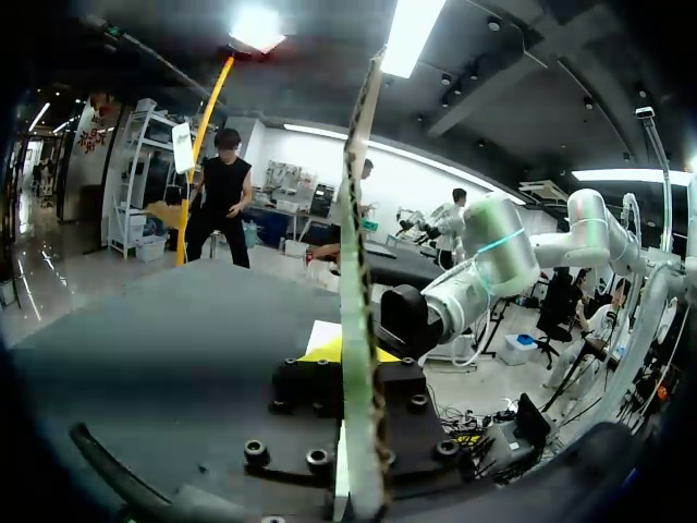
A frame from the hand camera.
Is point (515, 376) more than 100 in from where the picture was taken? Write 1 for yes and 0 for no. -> 0
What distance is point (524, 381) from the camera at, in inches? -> 58.0
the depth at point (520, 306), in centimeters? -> 443.8
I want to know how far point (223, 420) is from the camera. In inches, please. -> 7.5
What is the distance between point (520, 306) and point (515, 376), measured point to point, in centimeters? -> 384.2
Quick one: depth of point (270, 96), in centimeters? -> 379.2
